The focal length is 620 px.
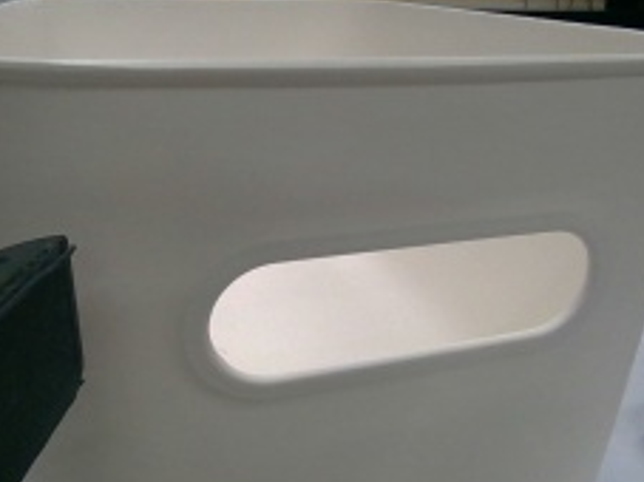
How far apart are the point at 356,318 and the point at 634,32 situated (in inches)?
6.87

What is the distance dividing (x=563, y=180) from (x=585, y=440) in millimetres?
85

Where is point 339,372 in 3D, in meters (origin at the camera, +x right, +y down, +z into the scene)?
(0.003, 0.027, 0.129)

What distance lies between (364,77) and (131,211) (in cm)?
4.5

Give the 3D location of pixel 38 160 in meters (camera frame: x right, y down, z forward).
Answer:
(-0.045, -0.013, 0.097)

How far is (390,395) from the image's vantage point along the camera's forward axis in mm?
136

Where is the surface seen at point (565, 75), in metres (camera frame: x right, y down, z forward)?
(0.046, -0.031, 0.115)

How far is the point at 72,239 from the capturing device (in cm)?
10.3

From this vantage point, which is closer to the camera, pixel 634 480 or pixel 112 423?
pixel 112 423

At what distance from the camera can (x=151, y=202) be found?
10.2 cm

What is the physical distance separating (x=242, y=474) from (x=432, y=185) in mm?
73

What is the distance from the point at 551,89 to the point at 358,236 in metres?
0.045

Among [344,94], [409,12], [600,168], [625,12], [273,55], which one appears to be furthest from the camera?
[625,12]

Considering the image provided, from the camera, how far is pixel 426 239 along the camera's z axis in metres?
0.120

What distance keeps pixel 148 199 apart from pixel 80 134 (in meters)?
0.015

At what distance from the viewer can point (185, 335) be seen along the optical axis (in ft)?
0.373

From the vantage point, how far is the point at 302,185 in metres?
0.107

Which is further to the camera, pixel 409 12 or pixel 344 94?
pixel 409 12

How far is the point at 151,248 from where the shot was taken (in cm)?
10.6

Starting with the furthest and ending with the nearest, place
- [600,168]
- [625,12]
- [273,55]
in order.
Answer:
[625,12] > [273,55] > [600,168]

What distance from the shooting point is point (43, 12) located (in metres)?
0.286

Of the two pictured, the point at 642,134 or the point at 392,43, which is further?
the point at 392,43

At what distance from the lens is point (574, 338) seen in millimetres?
148
